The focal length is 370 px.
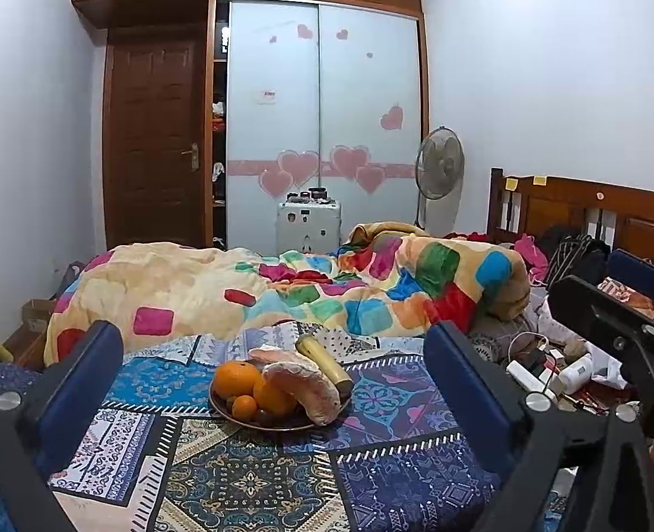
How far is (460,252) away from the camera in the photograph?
0.946m

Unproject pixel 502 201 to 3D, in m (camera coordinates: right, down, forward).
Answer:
(0.963, -0.316, 1.794)

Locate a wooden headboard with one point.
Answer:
[629,217]

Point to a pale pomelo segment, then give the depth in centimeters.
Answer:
(303, 386), 41.9 centimeters

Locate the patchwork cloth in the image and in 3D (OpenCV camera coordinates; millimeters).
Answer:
[250, 490], at (-69, 235, 320)

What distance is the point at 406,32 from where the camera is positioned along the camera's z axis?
88.26 inches

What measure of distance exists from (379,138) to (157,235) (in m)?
1.883

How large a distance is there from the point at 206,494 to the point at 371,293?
2.457 ft

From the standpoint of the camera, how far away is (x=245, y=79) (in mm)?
2088

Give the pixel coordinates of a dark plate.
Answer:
(309, 425)

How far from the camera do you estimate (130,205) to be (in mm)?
2607

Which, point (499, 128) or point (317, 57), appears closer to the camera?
point (499, 128)

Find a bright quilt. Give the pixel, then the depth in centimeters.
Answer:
(303, 288), 104.5 centimeters

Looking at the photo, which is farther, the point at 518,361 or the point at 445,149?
the point at 445,149

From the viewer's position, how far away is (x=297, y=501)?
30.8 cm

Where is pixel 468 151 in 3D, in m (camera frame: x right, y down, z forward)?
(0.898, -0.678, 2.068)

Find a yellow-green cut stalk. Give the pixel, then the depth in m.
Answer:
(324, 360), 0.491 m

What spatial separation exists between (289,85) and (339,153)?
1.851 feet

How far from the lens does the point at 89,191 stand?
2400 mm

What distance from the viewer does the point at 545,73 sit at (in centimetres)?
132.9

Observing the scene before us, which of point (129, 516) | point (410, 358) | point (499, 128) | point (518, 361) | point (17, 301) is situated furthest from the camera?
point (499, 128)

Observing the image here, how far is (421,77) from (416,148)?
0.538m

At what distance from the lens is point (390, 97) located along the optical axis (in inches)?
92.29
